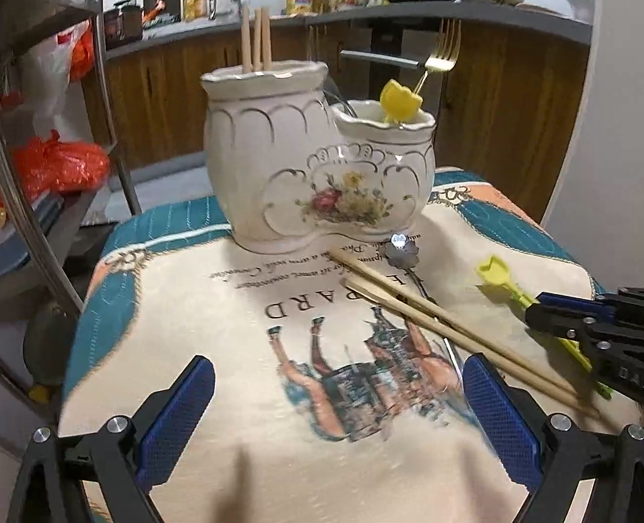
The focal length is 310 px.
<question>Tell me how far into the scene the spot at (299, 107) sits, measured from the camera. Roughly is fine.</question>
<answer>About 7 inches.</answer>
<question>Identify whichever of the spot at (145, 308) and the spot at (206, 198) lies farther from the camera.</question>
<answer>The spot at (206, 198).</answer>
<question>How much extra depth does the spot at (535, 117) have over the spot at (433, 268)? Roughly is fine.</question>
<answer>About 9 inches.</answer>
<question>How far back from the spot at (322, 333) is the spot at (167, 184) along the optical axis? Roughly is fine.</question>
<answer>About 51 inches.</answer>
